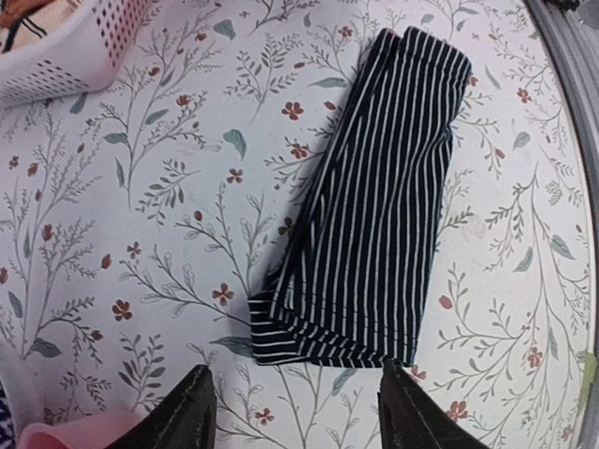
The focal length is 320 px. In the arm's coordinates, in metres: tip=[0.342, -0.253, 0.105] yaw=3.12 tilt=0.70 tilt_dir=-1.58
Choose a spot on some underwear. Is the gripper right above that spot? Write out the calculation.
Underwear: at (375, 215)
Spot straight below the gripper: (300, 345)
Gap right in the picture ≈ 0.047 m
Gap up in the picture ≈ 0.078 m
Picture right, in the arm's axes = (cos(yaw), sin(yaw)) = (cos(3.12), sin(3.12)) = (-1.000, 0.022)
Picture up, in the arm's axes = (-sin(yaw), cos(yaw)) = (-0.022, -1.000)
Move = gap right × picture right + gap up × picture up = 0.047 × (-1.000, 0.022) + 0.078 × (-0.022, -1.000) = (-0.049, -0.077) m
Goal = tip + move = (0.342, -0.253) + (-0.049, -0.077) = (0.293, -0.330) m
Distance to move = √((-0.049)² + (-0.077)²) = 0.091 m
Lined up (within 0.02 m)? 0.091 ≥ 0.02, so no
